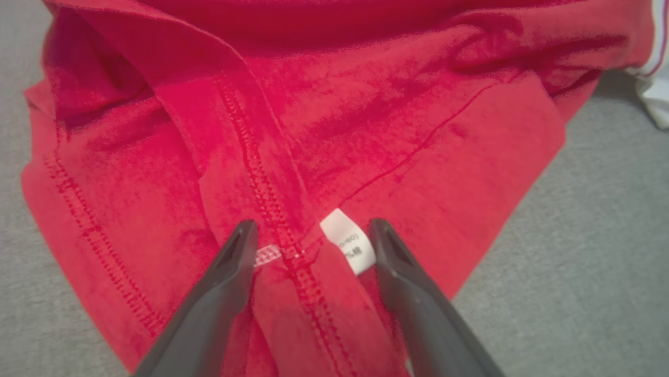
Q1. Not the length, the width: how wide is the small white tag at (x=344, y=234) in mm? Leave out the unit.
A1. 11

Q2. depth from camera for the small white tag at (x=344, y=234)
[mm] Leave out the unit.
A2. 108

Q3. What is the longest measurement of the small white tag at (x=344, y=234) in mm? Leave out the unit.
A3. 26

Q4. Tell me the distance from the viewpoint to the garment at (x=277, y=103). [mm] Leave out the unit.
A4. 126

